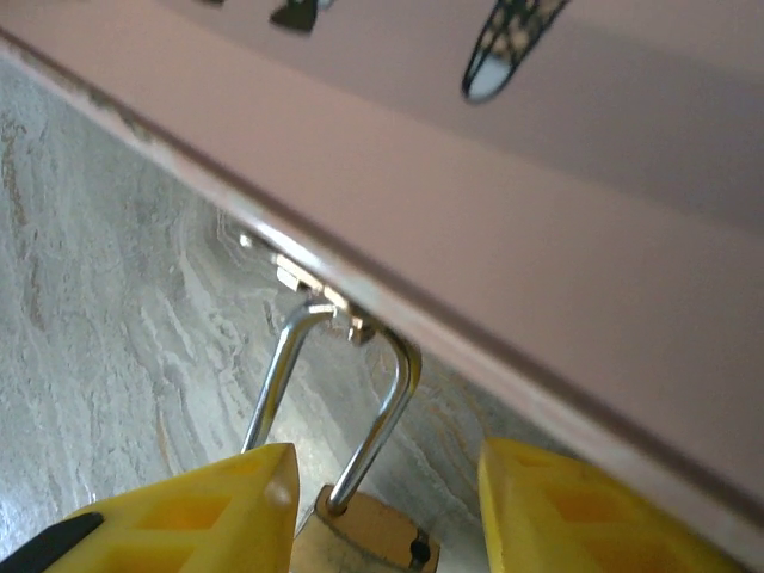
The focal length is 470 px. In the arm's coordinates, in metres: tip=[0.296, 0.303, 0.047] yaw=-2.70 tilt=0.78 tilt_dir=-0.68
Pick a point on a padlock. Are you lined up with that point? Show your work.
Padlock: pixel (368, 540)
Going straight down, the gripper lands at: (433, 450)
Error right in the image ≈ -0.011 m
Error up in the image ≈ -0.018 m
Image right, in the arm's axes = (cos(yaw), sin(yaw)) = (cos(-2.70), sin(-2.70)) = (-0.904, -0.427)
Image up, in the arm's axes = (-sin(yaw), cos(yaw)) = (0.427, -0.904)
Move = error right × image right + error up × image up = -0.011 × (-0.904, -0.427) + (-0.018) × (0.427, -0.904) = (0.002, 0.021) m
New position = tip + move = (0.296, 0.303) + (0.002, 0.021) = (0.298, 0.324) m
Length of the move = √(0.002² + 0.021²) = 0.021 m
Lined up (within 0.02 m)? 0.021 ≥ 0.02, so no
